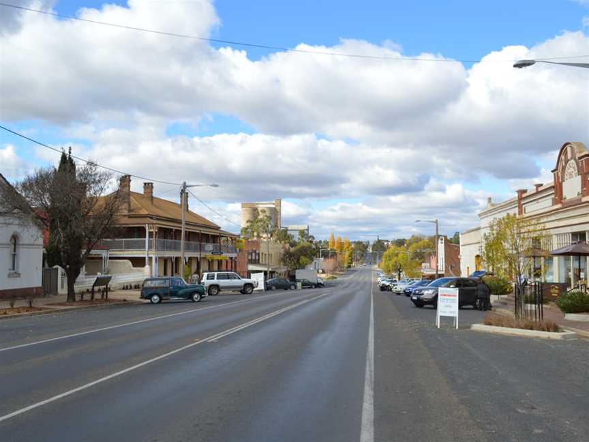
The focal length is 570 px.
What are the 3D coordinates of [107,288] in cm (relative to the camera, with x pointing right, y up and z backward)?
(-1086, -390, -3312)

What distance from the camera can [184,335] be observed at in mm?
15875

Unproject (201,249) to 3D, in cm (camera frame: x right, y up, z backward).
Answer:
(-948, -288, -5819)

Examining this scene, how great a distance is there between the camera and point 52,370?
33.8 feet

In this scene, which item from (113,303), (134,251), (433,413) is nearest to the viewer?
(433,413)

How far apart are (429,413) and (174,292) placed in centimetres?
2855

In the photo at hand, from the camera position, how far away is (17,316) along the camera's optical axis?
914 inches

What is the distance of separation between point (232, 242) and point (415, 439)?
65523 millimetres

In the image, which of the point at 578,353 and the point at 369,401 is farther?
the point at 578,353

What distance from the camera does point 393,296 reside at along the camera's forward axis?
4728 centimetres

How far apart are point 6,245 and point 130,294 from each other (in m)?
10.6

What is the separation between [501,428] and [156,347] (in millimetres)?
8677

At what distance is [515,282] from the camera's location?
792 inches

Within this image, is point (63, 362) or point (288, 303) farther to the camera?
point (288, 303)

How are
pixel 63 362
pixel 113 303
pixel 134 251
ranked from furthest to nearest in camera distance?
pixel 134 251
pixel 113 303
pixel 63 362

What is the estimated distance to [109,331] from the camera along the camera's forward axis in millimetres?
17000

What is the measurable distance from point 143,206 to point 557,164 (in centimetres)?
3421

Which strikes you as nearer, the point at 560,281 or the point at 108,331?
the point at 108,331

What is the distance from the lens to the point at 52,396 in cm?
818

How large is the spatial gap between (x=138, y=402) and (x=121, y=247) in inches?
1704

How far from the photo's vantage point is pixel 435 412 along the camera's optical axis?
748 centimetres

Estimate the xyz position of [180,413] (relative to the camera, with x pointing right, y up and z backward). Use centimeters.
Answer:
(-144, -244, -725)

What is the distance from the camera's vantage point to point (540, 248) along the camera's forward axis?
71.5 ft
